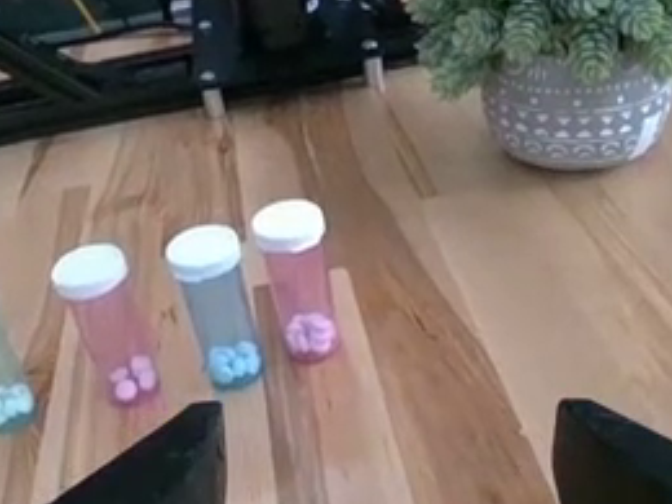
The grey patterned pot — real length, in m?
0.085 meters.
